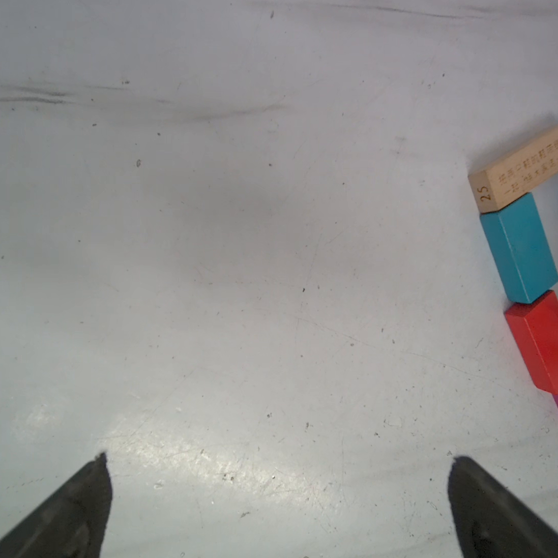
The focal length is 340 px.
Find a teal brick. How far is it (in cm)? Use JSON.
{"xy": [513, 225], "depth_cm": 20.8}
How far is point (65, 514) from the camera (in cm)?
7.6
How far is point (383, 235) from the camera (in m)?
0.200
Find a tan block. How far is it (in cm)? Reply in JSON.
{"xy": [540, 159], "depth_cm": 21.1}
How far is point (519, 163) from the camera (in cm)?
20.7
